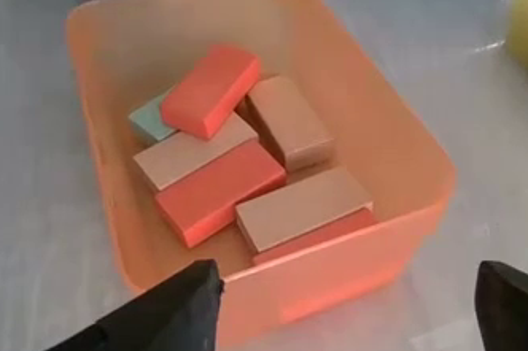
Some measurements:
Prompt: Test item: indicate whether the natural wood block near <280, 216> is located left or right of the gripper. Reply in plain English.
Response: The lateral correction needed for the natural wood block near <280, 216> is to the left.

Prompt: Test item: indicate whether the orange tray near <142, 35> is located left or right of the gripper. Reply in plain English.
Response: The lateral correction needed for the orange tray near <142, 35> is to the left.

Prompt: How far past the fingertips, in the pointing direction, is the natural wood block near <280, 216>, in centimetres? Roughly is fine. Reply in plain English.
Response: Looking down the gripper's axis, the fingertips are behind the natural wood block near <280, 216> by 13 cm.

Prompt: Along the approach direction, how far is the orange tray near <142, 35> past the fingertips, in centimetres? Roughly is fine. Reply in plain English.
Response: Projected onto the approach axis, the distance from the fingertips to the orange tray near <142, 35> comes to 20 cm.

